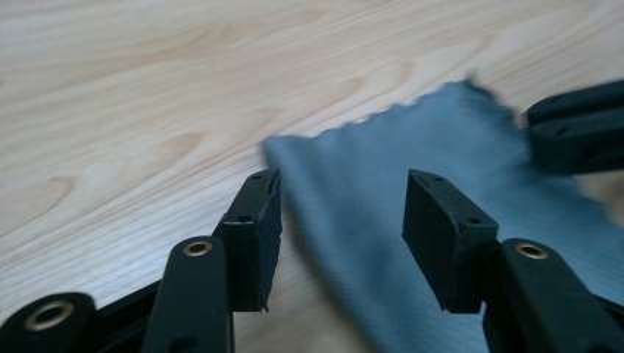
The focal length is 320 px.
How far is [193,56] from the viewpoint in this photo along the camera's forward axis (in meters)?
0.161

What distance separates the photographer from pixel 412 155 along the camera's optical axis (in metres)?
0.138

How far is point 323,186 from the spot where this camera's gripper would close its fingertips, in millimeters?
8

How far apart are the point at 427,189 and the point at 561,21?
219mm

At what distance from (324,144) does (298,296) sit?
0.209ft

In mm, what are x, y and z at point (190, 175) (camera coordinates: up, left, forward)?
(0, 49, 128)

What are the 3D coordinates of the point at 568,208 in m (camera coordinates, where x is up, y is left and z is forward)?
(-0.012, -0.102, 0.126)

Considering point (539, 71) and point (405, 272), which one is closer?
point (405, 272)

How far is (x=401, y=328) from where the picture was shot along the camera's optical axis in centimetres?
9.2

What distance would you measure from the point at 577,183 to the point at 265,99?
0.483ft

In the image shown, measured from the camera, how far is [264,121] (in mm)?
145

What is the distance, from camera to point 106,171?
0.410 feet

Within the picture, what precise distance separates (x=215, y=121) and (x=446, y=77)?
124mm

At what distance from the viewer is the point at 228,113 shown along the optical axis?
14.5 centimetres

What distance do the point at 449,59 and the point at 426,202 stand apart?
13.2 cm

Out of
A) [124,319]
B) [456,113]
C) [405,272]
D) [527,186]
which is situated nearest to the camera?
[124,319]

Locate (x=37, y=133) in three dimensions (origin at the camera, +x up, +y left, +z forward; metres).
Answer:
(0.018, 0.113, 0.130)

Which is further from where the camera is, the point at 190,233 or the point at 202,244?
the point at 190,233

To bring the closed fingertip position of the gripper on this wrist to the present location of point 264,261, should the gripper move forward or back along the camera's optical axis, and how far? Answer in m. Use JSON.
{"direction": "back", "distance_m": 0.037}

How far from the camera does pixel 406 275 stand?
0.103 m

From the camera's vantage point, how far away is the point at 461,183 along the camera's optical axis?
130 mm

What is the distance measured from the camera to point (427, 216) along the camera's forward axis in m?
0.082

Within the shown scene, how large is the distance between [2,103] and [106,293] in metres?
0.100

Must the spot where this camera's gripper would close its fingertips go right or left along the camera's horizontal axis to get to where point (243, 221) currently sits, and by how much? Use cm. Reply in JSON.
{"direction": "left", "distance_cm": 2.5}

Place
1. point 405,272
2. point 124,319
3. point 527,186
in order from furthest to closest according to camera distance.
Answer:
point 527,186
point 405,272
point 124,319

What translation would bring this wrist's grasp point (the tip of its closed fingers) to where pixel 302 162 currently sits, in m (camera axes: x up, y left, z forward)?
(0.013, 0.013, 0.007)

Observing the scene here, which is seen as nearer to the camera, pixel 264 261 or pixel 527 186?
pixel 264 261
